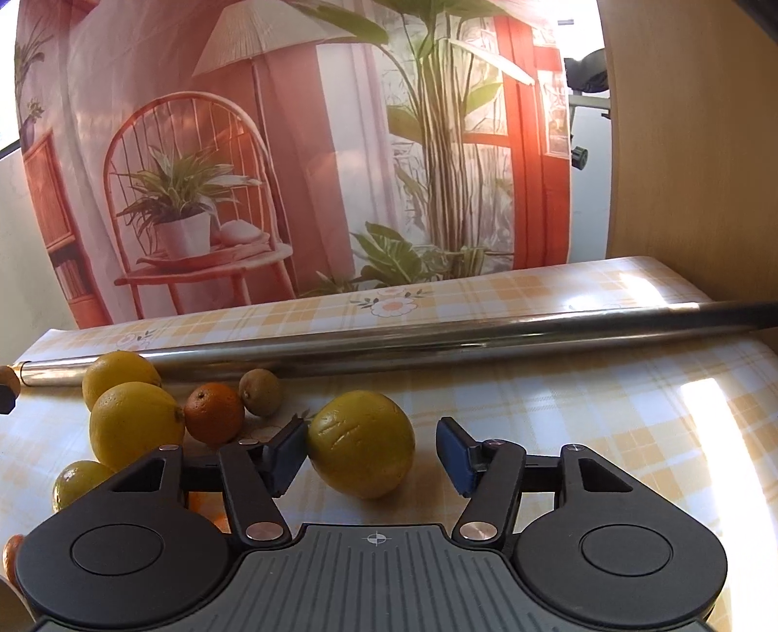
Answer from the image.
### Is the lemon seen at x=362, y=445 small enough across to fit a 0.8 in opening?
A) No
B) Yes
A

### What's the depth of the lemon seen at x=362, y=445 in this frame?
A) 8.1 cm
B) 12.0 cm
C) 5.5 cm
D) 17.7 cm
B

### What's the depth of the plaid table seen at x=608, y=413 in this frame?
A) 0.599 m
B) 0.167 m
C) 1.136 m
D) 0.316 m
B

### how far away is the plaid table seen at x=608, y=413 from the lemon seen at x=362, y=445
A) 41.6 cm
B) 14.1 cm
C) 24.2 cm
B

